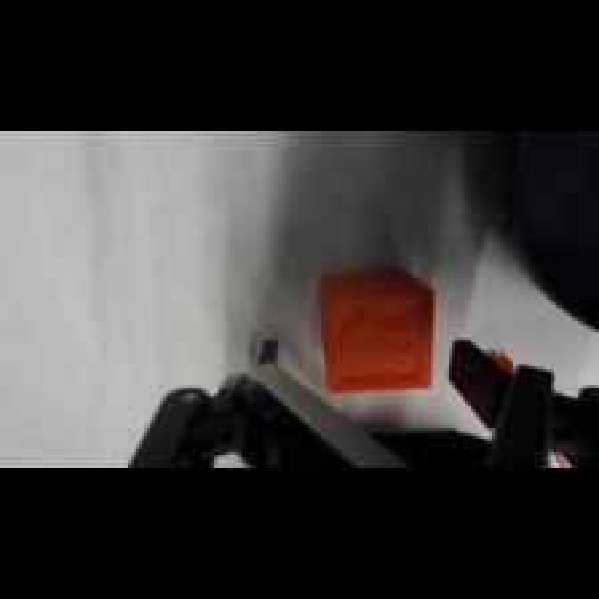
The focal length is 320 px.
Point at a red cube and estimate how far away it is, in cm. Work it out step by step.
Position in the image: (378, 330)
Edge pixels: (322, 330), (431, 330)
Span in pixels = 431 − 322 = 109 px
Actual span ≈ 5.6 cm
Distance = focal length × actual span / span in pixels = 320 × 5.6 / 109 = 16.4 cm
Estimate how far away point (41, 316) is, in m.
0.218
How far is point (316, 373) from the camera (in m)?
0.225
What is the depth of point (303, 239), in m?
0.201
